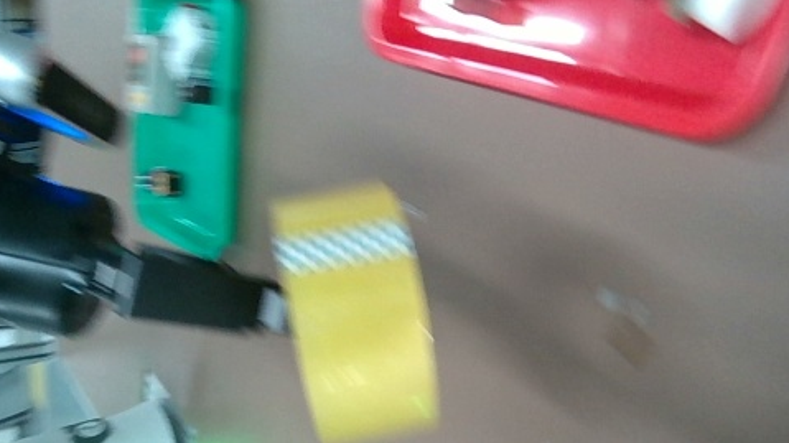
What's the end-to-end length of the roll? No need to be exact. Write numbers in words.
eleven centimetres

